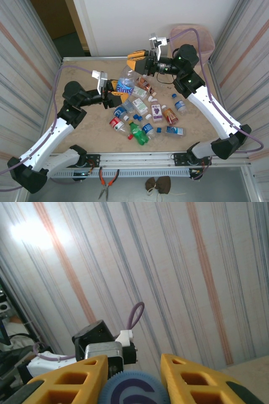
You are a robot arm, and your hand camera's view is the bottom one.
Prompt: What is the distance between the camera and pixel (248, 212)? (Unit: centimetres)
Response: around 60.6 cm

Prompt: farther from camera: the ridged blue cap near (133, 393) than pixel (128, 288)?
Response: nope

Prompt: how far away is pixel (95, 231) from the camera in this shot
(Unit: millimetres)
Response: around 634 mm

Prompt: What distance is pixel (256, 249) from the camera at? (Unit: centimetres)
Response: around 64.0 cm

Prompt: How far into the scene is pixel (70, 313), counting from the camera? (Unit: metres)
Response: around 0.723 m

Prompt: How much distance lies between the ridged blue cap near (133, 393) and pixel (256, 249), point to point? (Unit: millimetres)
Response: around 785 mm

